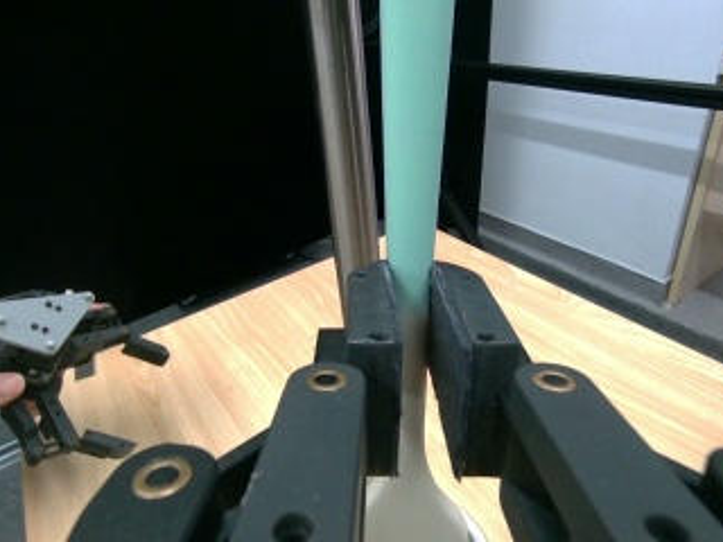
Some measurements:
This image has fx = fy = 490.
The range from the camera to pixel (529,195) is 175 centimetres.
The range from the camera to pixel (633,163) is 140 centimetres.
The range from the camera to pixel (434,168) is 9 centimetres.
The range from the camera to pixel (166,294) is 113 centimetres.
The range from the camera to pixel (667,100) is 100 centimetres.
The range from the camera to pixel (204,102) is 101 centimetres.
